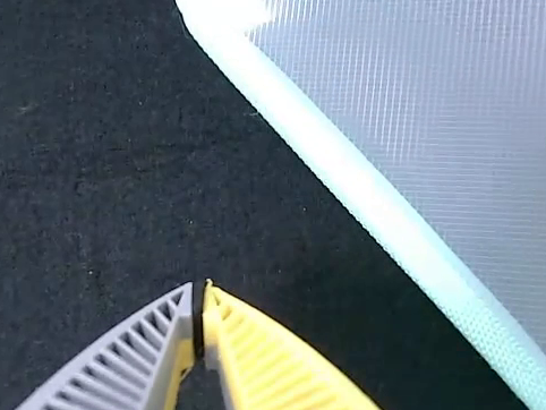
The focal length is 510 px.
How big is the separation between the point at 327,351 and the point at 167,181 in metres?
0.08

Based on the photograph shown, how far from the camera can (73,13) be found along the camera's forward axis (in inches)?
8.95

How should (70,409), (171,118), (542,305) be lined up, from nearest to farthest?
(70,409) < (542,305) < (171,118)

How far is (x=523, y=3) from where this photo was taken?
20.4cm

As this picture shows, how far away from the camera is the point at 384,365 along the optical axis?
0.523 ft

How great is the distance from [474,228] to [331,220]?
0.144 ft

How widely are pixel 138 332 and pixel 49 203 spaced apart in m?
0.10

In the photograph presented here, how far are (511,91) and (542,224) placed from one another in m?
0.05

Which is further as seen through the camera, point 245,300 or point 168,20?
point 168,20

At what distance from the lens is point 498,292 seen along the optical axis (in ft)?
0.52

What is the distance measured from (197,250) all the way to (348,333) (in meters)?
0.06

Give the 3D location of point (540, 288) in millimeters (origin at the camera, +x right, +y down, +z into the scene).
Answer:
(78, 24, 158)

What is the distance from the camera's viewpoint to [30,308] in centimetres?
17.6

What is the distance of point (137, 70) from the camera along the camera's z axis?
21.1 cm

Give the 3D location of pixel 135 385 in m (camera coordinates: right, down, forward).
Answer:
(-0.025, 0.032, 0.090)

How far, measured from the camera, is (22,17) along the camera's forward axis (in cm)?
23.0

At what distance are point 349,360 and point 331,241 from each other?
0.127 ft

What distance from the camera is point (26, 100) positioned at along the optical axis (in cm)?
21.1

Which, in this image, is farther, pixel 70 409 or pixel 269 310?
pixel 269 310

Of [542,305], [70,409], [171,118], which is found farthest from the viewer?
[171,118]

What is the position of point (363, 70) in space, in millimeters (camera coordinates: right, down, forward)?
(32, -48, 189)

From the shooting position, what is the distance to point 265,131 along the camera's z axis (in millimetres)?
194
